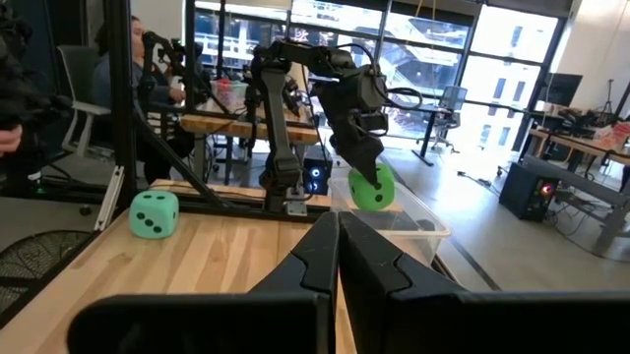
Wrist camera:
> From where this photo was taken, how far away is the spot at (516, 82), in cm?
487.5 cm
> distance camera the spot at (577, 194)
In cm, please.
305.4 cm
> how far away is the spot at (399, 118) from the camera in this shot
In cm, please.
480.8 cm
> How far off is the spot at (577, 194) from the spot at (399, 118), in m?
2.395 m
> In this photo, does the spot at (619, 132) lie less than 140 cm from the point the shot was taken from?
no
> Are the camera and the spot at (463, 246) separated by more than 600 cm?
no
